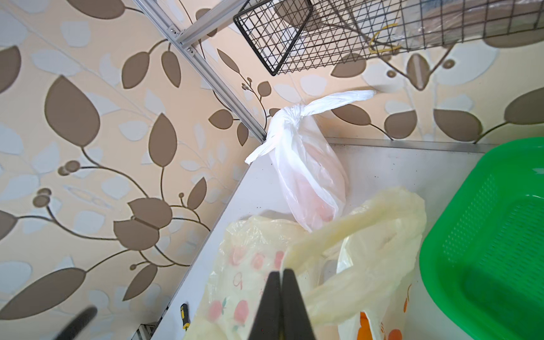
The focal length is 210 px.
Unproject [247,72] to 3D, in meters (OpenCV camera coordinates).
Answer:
(-0.072, -0.270, 0.629)

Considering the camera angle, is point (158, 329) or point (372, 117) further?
point (158, 329)

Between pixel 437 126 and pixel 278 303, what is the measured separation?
52.5 centimetres

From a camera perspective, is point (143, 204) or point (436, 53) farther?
point (143, 204)

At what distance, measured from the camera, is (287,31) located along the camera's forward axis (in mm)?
441

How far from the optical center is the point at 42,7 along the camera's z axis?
483mm

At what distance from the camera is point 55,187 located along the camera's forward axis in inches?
21.17

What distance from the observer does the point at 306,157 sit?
0.432 meters

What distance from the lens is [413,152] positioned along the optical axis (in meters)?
0.478

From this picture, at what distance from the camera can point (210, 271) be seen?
662 millimetres

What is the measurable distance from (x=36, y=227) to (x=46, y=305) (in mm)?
191

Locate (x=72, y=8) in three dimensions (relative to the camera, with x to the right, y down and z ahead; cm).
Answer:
(-47.6, -35.9, 51.1)

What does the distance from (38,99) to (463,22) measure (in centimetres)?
76.3

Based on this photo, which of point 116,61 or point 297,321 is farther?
point 116,61

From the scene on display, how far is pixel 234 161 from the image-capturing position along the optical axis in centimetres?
85.3

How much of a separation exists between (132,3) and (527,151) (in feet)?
2.935

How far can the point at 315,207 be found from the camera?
45.9cm

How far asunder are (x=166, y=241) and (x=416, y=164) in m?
0.757

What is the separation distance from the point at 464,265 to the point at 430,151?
225 millimetres

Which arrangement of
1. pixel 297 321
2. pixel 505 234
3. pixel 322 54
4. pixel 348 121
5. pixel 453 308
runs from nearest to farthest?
pixel 297 321, pixel 453 308, pixel 505 234, pixel 322 54, pixel 348 121

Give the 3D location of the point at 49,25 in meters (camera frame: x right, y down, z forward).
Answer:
(-0.508, -0.307, 0.493)

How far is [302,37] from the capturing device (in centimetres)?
42.9

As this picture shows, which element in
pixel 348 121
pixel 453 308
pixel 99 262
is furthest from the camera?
pixel 99 262
